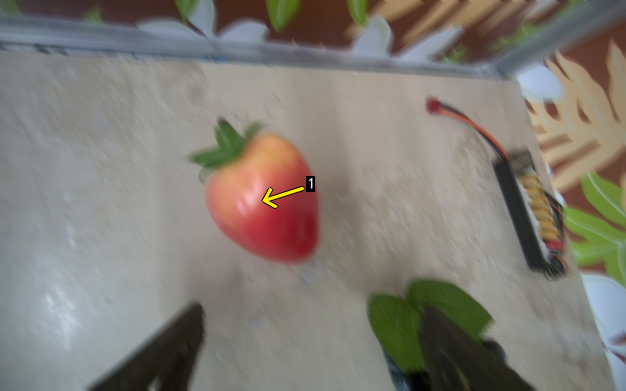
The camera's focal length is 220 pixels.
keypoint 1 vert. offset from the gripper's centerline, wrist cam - 0.038 m up
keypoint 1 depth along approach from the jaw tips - 0.032 m
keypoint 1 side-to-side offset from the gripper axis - 0.021 m to the left
